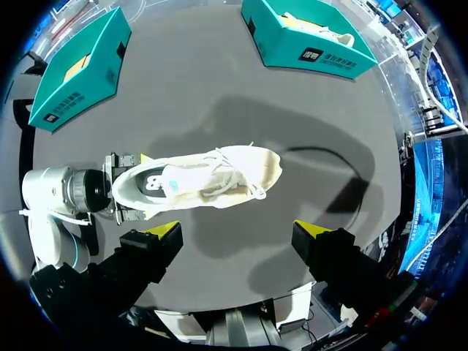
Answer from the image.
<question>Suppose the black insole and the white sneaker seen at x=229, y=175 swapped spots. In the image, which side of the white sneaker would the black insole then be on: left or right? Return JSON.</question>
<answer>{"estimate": "right"}</answer>
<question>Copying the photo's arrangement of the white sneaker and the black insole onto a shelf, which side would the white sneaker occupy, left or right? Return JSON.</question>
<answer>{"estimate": "right"}</answer>
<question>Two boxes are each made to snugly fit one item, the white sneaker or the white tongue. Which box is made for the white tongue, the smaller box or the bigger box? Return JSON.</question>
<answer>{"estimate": "the smaller box"}</answer>
